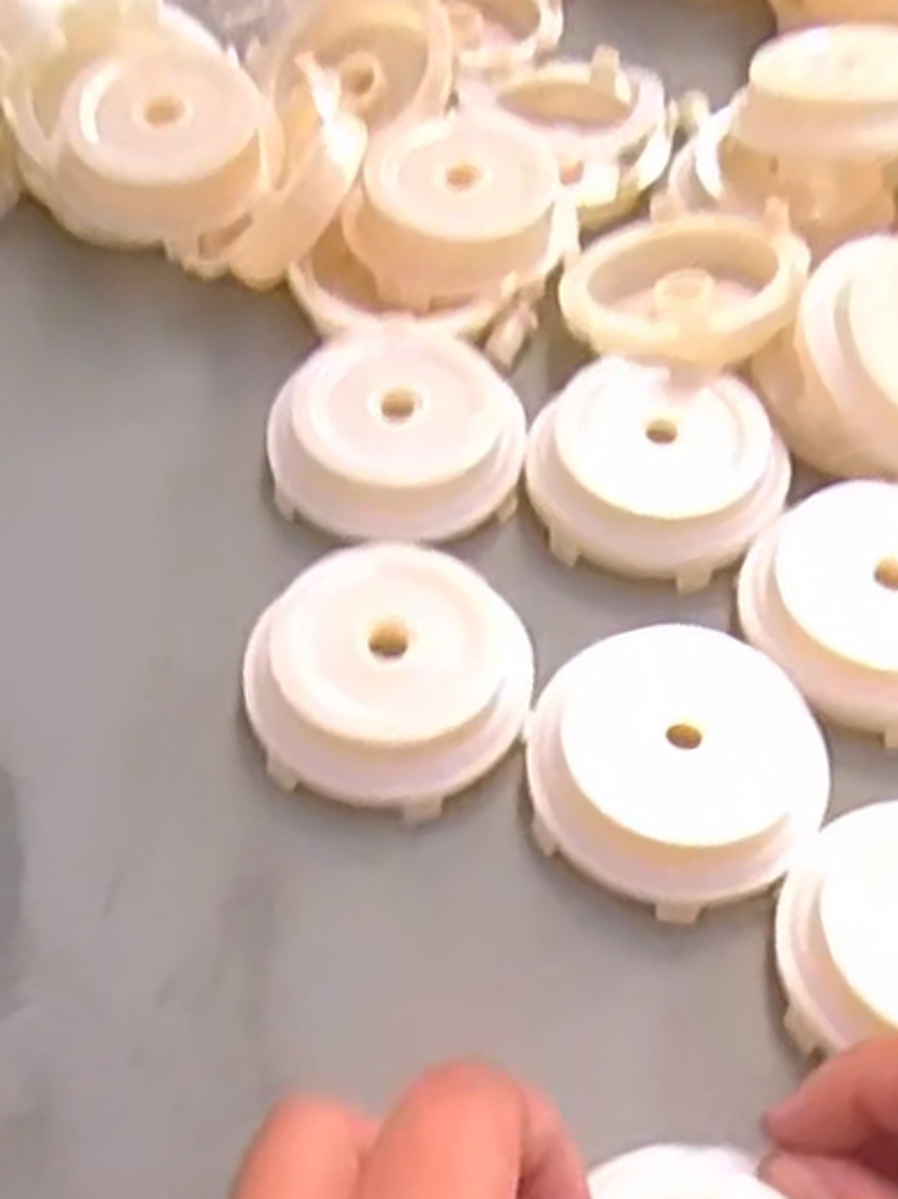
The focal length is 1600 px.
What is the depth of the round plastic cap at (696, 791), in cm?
31.6
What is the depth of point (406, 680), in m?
0.314
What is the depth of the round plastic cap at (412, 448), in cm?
36.5
